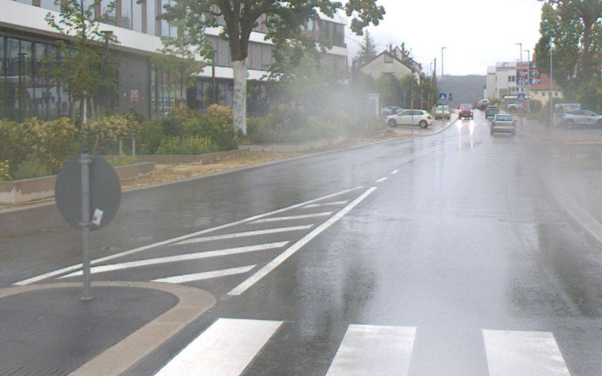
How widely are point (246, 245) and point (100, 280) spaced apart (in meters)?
2.69

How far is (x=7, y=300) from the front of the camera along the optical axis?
7.62m

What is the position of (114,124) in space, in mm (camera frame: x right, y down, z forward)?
(-5501, -1790, 29703)

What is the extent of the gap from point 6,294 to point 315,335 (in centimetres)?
257

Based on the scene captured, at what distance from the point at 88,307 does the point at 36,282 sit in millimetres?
1240

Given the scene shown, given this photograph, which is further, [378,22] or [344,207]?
[378,22]

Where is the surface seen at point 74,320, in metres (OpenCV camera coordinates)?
(-1.56, 0.87, 7.01)

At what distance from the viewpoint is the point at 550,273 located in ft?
38.2

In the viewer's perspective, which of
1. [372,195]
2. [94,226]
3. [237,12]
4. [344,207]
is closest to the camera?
[94,226]

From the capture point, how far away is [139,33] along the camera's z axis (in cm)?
6459

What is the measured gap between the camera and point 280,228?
12654 mm

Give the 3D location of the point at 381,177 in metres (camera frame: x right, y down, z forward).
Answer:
(1.83, -0.24, 22.59)

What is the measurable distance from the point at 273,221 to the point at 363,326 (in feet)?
21.3

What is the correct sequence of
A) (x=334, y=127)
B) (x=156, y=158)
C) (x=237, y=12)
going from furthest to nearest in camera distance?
(x=334, y=127) > (x=237, y=12) > (x=156, y=158)

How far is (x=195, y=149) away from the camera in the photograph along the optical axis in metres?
28.5

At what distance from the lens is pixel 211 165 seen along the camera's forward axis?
2526 centimetres

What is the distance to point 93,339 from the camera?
21.5 ft

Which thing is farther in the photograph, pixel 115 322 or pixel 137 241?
pixel 137 241

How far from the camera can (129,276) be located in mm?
8990

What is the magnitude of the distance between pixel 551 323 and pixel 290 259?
3.62 metres

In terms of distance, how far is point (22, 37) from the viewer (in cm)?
5135

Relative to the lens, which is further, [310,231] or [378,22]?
[378,22]

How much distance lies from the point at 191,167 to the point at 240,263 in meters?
14.2
